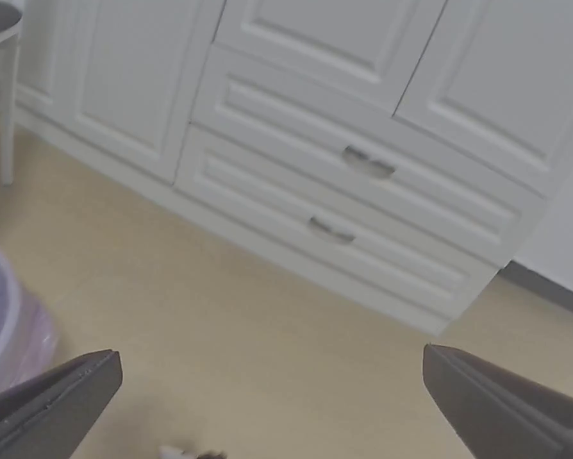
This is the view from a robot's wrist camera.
the depth at the surface at x=34, y=104 (centimeters)? Roughly is fine. Digits only.
80

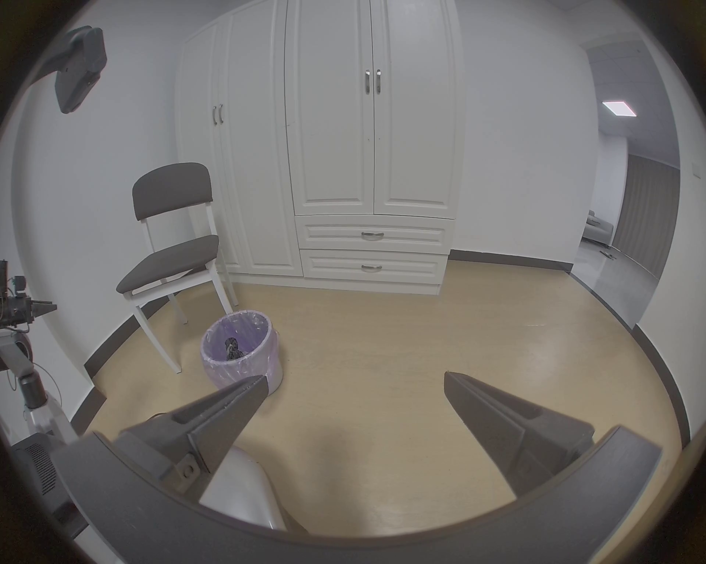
the depth at the surface at x=414, y=427 (centimeters)? Roughly is fine. Digits only.
47

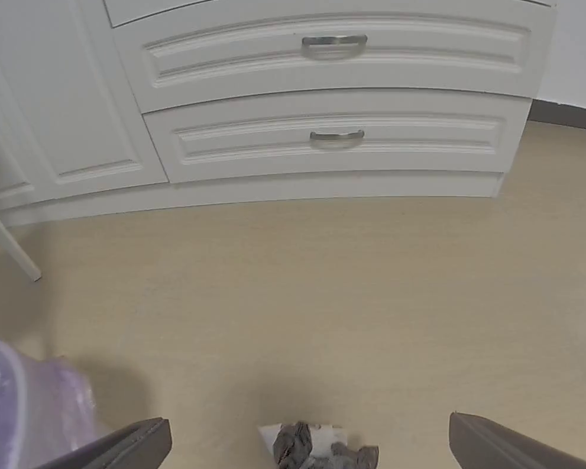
the depth at the surface at x=497, y=449 (centimeters)? Roughly is fine. Digits only.
6

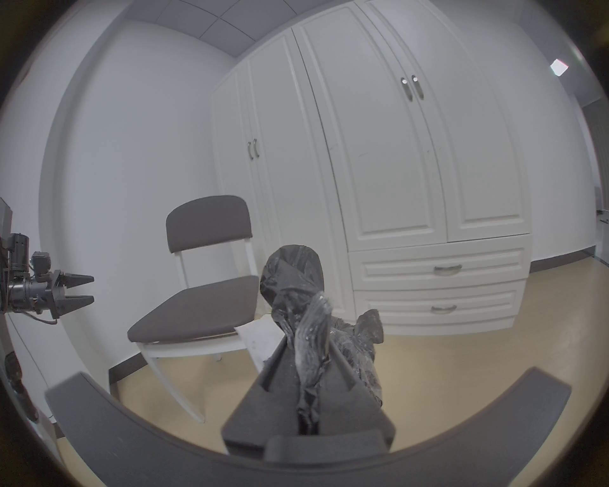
the depth at the surface at x=237, y=140 (centimeters)? Roughly is fine. Digits only.
86

